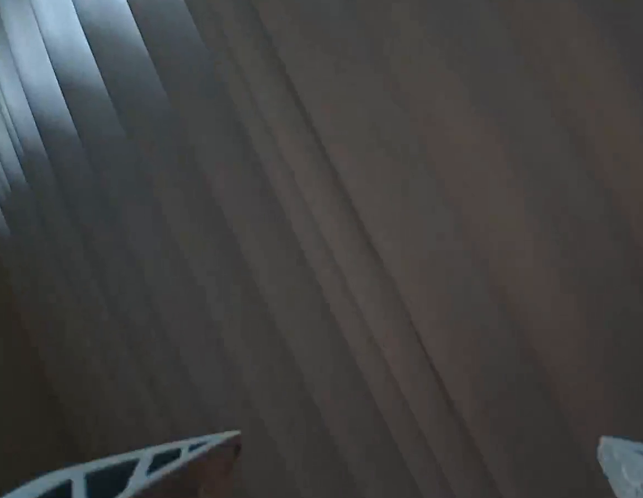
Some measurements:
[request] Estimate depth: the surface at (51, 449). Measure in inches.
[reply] 78.8 inches
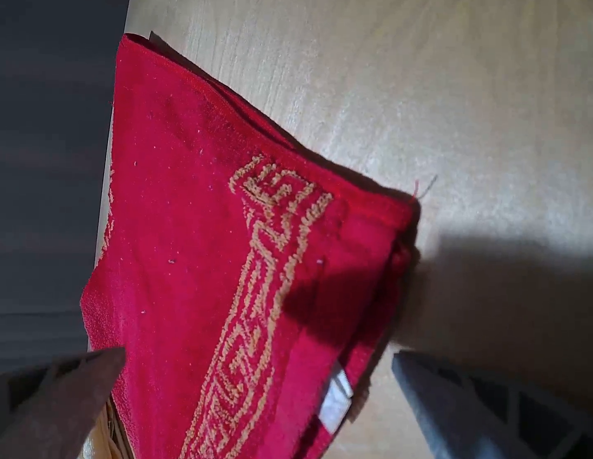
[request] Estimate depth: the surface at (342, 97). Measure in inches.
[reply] 5.7 inches
